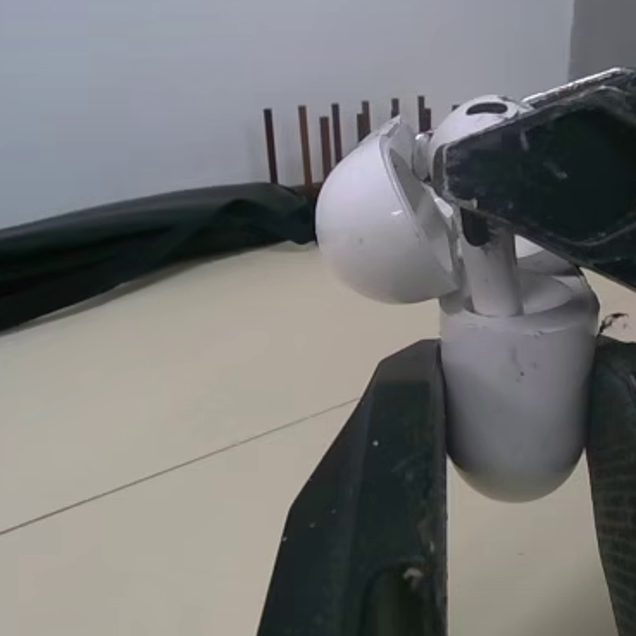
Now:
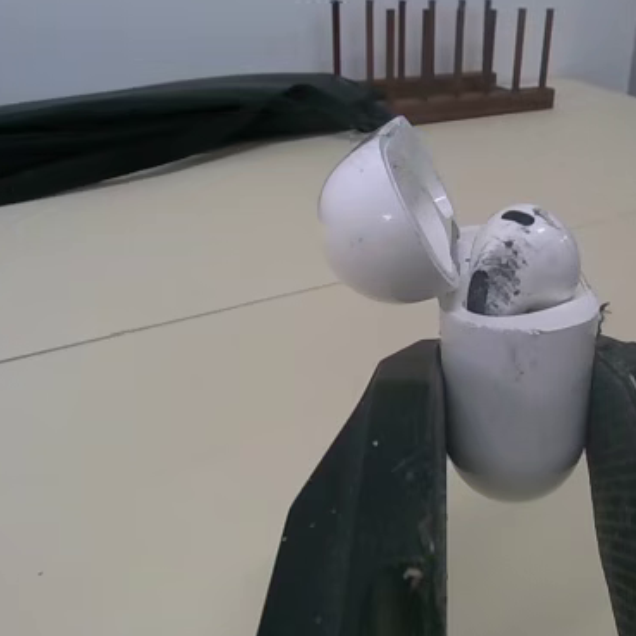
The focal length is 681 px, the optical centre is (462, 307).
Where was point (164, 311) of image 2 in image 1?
[94, 481]
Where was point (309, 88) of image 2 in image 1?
[245, 203]
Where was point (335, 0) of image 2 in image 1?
[267, 109]
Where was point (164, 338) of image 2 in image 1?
[94, 518]
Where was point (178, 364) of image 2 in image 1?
[111, 551]
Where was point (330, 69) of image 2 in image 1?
[266, 178]
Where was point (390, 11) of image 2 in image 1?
[324, 118]
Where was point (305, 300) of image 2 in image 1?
[254, 451]
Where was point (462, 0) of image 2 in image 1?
[395, 99]
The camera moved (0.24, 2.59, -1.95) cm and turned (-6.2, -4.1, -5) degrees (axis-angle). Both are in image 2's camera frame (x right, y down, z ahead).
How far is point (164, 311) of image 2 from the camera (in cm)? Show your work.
In image 1: (94, 481)
Lens distortion: small
With the camera's turn undone = (94, 481) rotated by (6.2, 4.1, 5) degrees = (151, 371)
Shift in y = 371 - 311 = 60 px
Pixels from centre = 371 - 307 = 64 px
Depth = (focal length * move down - pixels from centre * move ahead) / shift = (681 * 2.59 - 64 * (-1.95)) / 60 = (1763.79 - (-124.8)) / 60 = 1888.59 / 60 = 31.5 cm
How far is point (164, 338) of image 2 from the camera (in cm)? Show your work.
In image 1: (94, 518)
Lens distortion: small
With the camera's turn undone = (94, 518) rotated by (6.2, 4.1, 5) degrees = (150, 405)
Shift in y = 405 - 338 = 67 px
Pixels from centre = 405 - 307 = 98 px
Depth = (focal length * move down - pixels from centre * move ahead) / shift = (681 * 2.59 - 98 * (-1.95)) / 67 = (1763.79 - (-191.1)) / 67 = 1954.89 / 67 = 29.2 cm
